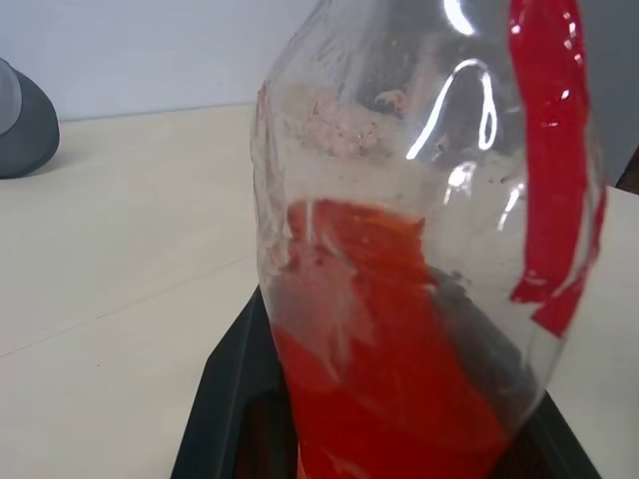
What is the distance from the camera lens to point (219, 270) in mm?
293

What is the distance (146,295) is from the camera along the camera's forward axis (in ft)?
0.87

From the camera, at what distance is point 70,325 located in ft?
0.77

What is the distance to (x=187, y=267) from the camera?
0.966 feet

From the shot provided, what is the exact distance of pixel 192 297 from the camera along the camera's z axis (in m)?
0.27

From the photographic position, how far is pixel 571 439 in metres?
0.07

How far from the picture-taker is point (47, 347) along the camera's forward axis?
22.1cm

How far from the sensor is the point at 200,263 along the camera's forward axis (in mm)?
299

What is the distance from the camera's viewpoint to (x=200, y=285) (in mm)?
279
